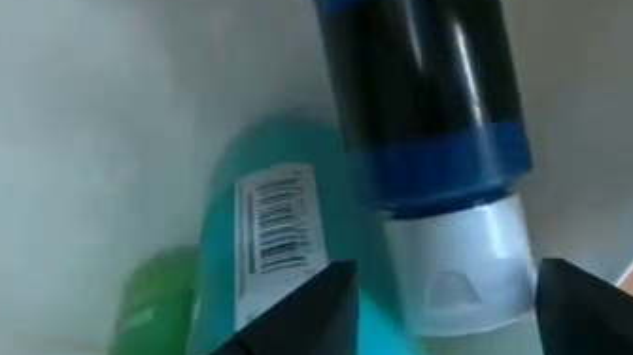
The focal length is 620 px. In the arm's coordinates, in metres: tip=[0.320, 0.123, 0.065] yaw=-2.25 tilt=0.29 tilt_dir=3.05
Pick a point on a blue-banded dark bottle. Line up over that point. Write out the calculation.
Blue-banded dark bottle: pixel (416, 59)
Where the gripper would land: (463, 289)
Gap right in the image ≈ -0.006 m
Gap up in the image ≈ 0.038 m
Image right, in the arm's axes = (cos(yaw), sin(yaw)) = (cos(-2.25), sin(-2.25)) = (-0.628, -0.778)
Image up, in the arm's axes = (-sin(yaw), cos(yaw)) = (0.778, -0.628)
Move = gap right × image right + gap up × image up = -0.006 × (-0.628, -0.778) + 0.038 × (0.778, -0.628) = (0.033, -0.019) m
Target = tip + move = (0.320, 0.123) + (0.033, -0.019) = (0.353, 0.104) m
Length of the move = √(0.033² + (-0.019)²) = 0.038 m
Lined up already (within 0.02 m)? 0.038 ≥ 0.02, so no
